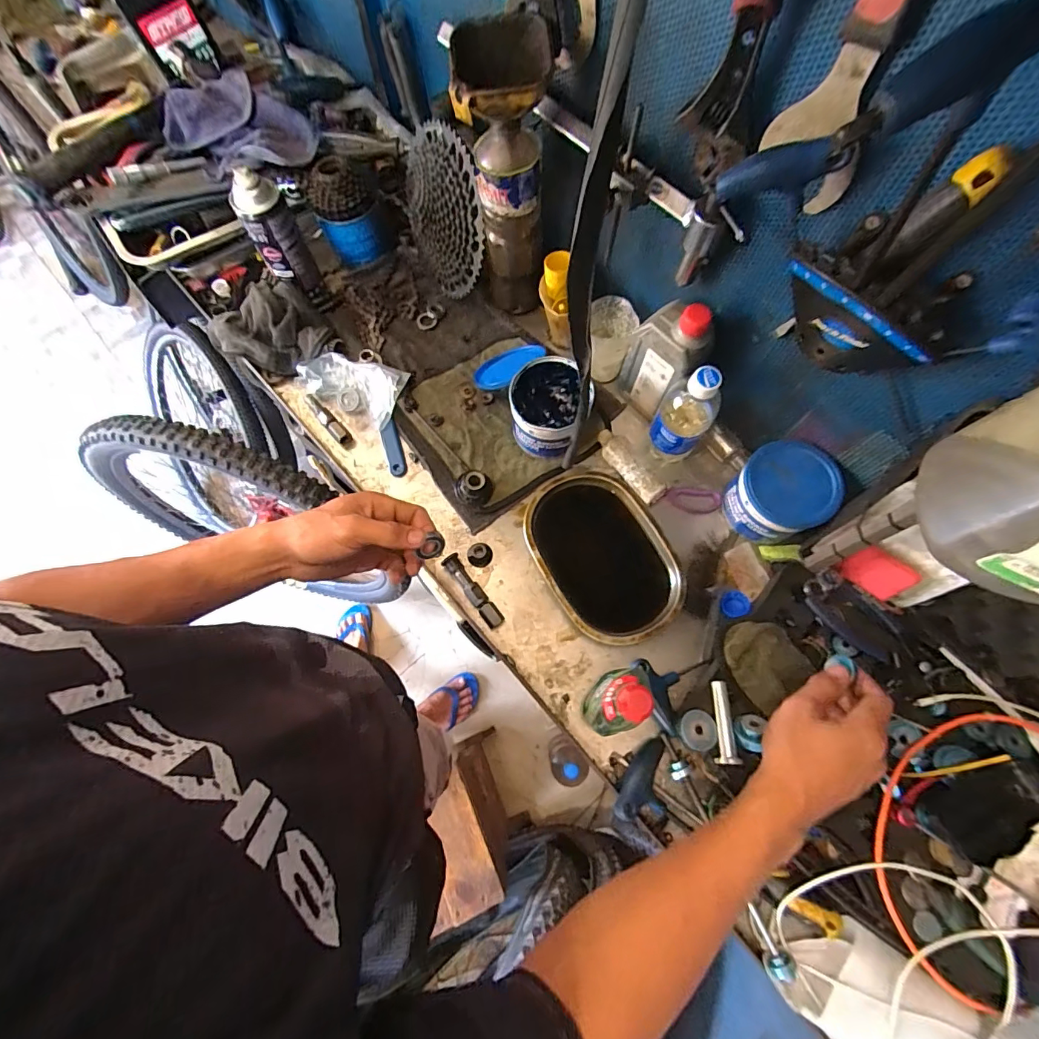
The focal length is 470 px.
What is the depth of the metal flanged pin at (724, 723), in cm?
46.8
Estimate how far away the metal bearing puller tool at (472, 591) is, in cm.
57.4
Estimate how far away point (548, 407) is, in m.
0.569
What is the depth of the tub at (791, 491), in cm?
56.2
